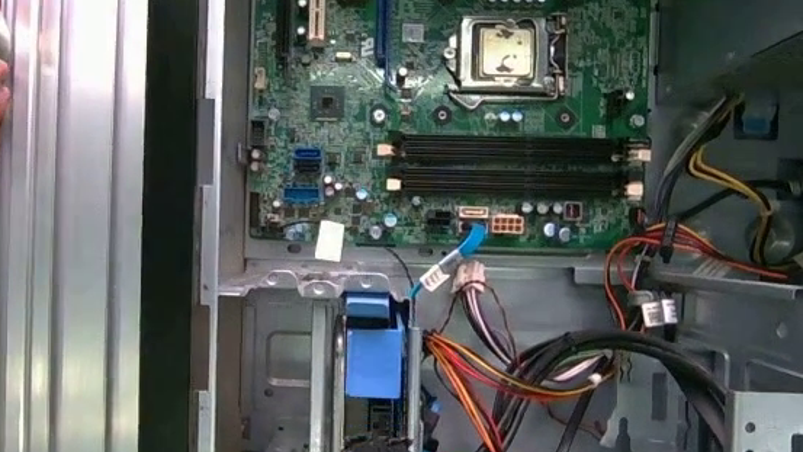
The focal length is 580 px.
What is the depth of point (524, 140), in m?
0.347
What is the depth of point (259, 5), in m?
0.359
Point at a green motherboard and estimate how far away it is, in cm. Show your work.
Location: (452, 70)
Edge pixels: (252, 62), (650, 71)
Span in pixels = √((650 − 252)² + (71 − 62)²) = 398 px
Real span ≈ 24.5 cm
Depth = focal length × real span / span in pixels = 580 × 24.5 / 398 = 35.7 cm
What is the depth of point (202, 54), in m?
0.209
